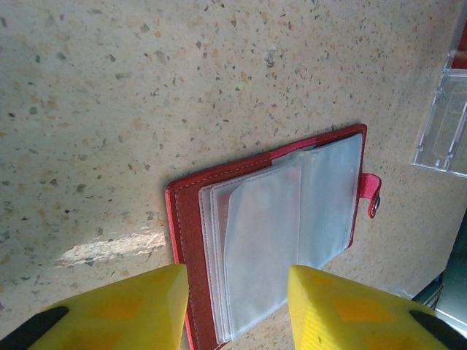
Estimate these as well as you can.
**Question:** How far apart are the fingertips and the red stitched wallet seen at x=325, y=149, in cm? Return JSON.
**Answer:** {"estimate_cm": 10.4}

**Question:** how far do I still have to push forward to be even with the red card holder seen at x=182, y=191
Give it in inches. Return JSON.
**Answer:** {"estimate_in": 1.3}

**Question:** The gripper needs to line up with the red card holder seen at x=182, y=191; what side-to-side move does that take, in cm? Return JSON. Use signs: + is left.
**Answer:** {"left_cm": 2.3}

